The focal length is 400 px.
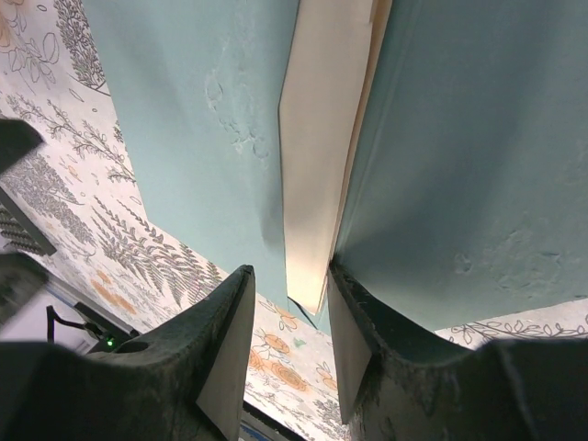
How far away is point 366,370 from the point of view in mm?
72

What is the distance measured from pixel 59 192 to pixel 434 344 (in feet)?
0.951

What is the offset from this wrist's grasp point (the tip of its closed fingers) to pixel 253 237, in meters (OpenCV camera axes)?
(-0.016, -0.013, 0.017)

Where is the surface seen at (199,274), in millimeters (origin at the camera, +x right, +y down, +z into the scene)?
(-55, 31, 230)

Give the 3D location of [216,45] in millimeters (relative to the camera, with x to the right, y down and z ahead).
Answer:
(-22, -49, 111)

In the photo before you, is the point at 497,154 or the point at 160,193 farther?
the point at 160,193

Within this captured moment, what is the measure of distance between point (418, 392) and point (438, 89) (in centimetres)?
6.3

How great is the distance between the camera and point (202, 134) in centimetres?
14.1

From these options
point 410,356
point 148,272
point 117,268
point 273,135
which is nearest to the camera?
point 410,356

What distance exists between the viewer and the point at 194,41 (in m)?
0.115

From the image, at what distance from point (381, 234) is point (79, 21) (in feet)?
0.428

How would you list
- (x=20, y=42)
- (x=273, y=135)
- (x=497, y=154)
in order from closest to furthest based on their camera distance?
(x=497, y=154), (x=273, y=135), (x=20, y=42)

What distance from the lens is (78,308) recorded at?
547 mm

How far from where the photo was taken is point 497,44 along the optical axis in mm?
73

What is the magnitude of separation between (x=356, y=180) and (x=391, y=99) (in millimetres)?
28

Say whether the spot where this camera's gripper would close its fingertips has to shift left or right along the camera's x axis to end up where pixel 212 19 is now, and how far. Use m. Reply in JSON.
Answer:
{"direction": "left", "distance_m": 0.021}

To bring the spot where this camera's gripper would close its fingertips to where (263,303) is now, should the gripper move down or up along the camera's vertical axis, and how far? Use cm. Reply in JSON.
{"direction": "down", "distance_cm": 2.3}

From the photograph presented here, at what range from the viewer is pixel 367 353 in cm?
7.1

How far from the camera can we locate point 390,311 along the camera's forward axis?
9.7 cm

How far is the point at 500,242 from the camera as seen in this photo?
0.328 feet

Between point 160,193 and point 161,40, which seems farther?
point 160,193

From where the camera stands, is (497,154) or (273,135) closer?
(497,154)

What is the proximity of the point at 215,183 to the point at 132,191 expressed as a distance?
77mm

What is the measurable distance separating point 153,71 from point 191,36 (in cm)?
2.7

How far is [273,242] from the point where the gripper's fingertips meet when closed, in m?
0.017

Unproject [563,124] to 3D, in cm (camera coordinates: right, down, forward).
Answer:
(5.1, -1.8, 7.5)

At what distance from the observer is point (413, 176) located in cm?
10.2
